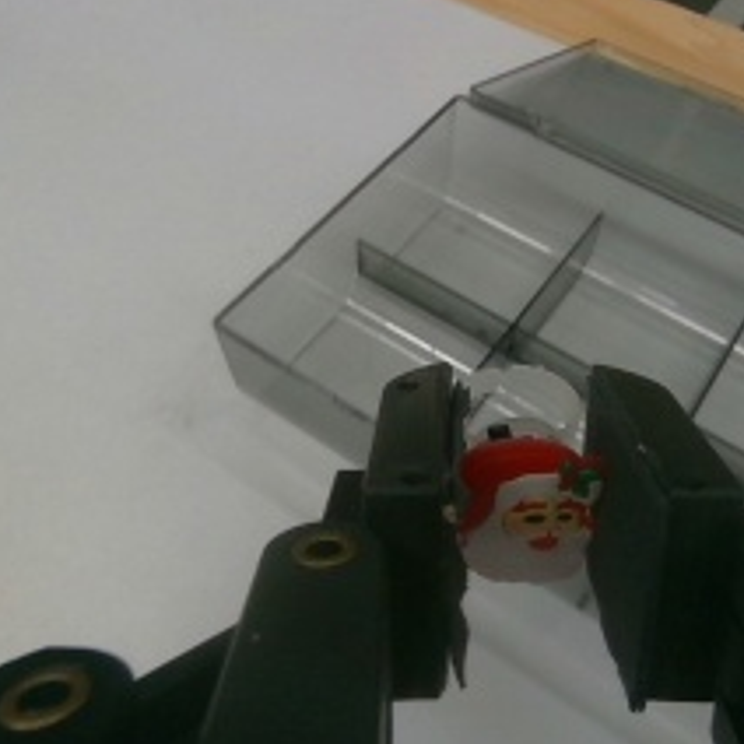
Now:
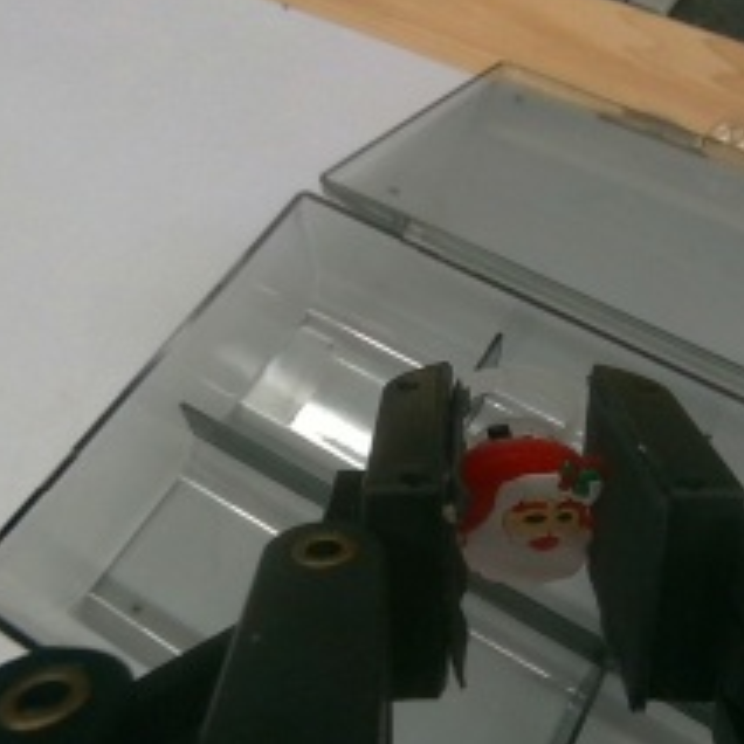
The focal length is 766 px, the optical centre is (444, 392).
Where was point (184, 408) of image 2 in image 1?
[359, 244]
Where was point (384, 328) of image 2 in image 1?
[505, 211]
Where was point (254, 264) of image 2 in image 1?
[423, 140]
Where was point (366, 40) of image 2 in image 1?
[485, 16]
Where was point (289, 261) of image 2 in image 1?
[442, 149]
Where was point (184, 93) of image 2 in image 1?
[339, 43]
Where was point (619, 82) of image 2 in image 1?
[686, 68]
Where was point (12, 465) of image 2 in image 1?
[212, 290]
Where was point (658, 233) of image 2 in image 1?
[719, 170]
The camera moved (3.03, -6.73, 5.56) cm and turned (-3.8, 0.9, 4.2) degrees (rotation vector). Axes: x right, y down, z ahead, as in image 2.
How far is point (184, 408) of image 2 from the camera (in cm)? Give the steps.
In image 1: (359, 244)
Lens distortion: small
With the camera's turn undone = (359, 244) rotated by (3.8, -0.9, -4.2) degrees = (333, 197)
Shift in y = 197 - 408 = -211 px
Pixels from centre = 197 - 392 = -195 px
Depth = (focal length * move down - pixels from centre * move ahead) / shift = (766 * (-6.73) - (-195) * 5.56) / (-211) = (-5155.18 - (-1084.2)) / (-211) = -4070.98 / (-211) = 19.3 cm
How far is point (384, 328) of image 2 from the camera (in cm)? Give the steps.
In image 1: (505, 211)
Lens distortion: small
With the camera's turn undone = (505, 211) rotated by (3.8, -0.9, -4.2) degrees = (478, 153)
Shift in y = 153 - 328 = -175 px
Pixels from centre = 153 - 392 = -239 px
Depth = (focal length * move down - pixels from centre * move ahead) / shift = (766 * (-6.73) - (-239) * 5.56) / (-175) = (-5155.18 - (-1328.84)) / (-175) = -3826.34 / (-175) = 21.9 cm
